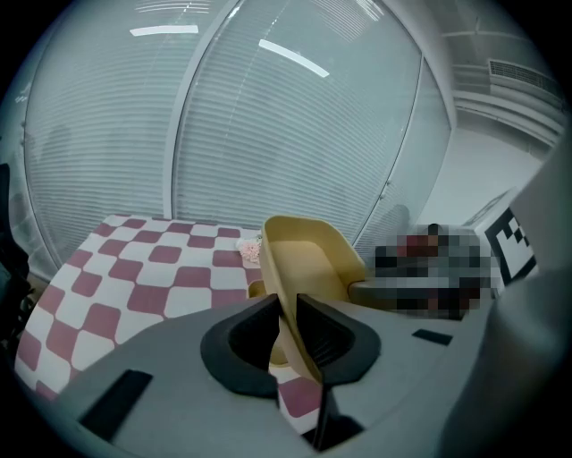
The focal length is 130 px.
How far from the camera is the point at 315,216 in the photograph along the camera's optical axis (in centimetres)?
68.1

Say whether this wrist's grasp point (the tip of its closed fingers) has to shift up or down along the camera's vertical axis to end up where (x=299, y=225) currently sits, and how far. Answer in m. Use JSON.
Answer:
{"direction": "up", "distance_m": 0.057}

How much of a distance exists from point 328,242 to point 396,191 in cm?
99.8

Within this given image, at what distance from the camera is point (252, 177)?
0.481m

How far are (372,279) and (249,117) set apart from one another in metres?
0.539

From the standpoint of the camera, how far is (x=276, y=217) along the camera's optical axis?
16.0cm

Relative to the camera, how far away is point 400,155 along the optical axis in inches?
25.40

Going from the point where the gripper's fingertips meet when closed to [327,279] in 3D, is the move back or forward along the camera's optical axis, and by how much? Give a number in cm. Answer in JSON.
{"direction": "forward", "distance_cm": 5.0}

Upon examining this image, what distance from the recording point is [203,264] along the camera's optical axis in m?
0.310

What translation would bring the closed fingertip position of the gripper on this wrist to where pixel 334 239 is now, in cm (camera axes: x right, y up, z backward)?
(5.8, 3.8, -6.9)

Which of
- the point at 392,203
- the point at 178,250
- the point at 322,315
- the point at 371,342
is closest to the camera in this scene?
the point at 371,342

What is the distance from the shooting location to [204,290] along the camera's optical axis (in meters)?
0.252

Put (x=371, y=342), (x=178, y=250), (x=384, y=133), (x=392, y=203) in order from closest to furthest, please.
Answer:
(x=371, y=342) → (x=178, y=250) → (x=384, y=133) → (x=392, y=203)

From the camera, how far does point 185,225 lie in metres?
0.412

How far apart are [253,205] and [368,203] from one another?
0.700 meters

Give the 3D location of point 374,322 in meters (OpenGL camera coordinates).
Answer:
(0.048, -0.051, -0.056)

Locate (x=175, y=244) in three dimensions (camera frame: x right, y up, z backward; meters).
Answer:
(-0.321, -0.047, -0.325)

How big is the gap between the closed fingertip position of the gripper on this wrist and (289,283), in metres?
0.036

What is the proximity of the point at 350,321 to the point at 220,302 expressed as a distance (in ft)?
0.887

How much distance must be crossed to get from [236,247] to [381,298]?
1.233 feet

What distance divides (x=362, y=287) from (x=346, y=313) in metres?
0.081

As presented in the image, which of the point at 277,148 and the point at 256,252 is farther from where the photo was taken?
the point at 277,148

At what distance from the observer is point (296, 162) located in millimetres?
505

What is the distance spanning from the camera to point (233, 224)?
1.803 ft

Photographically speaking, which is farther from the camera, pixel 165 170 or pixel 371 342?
pixel 165 170

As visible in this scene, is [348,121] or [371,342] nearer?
[371,342]

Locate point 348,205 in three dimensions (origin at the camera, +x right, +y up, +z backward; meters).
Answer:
(0.349, 0.131, -0.719)
